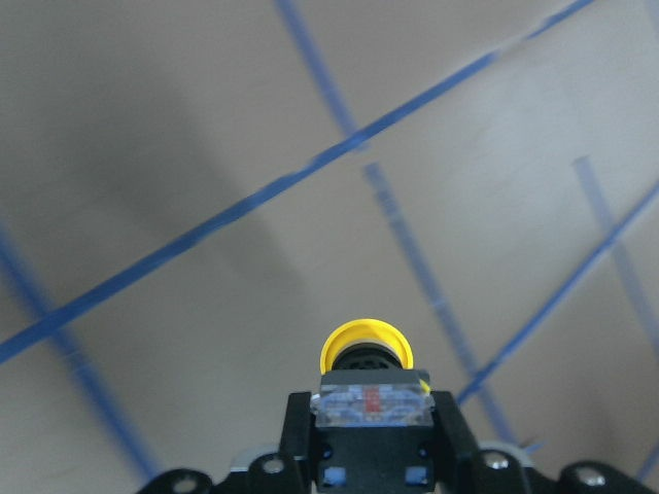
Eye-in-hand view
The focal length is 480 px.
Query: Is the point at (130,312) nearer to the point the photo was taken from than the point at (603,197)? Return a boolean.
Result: true
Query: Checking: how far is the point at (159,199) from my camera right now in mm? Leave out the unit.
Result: 339
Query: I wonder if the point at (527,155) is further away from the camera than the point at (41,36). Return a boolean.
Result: true
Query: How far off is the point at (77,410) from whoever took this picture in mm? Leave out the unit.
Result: 296
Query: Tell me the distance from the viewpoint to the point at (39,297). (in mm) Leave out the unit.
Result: 290
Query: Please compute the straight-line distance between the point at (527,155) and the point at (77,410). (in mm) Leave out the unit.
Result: 435
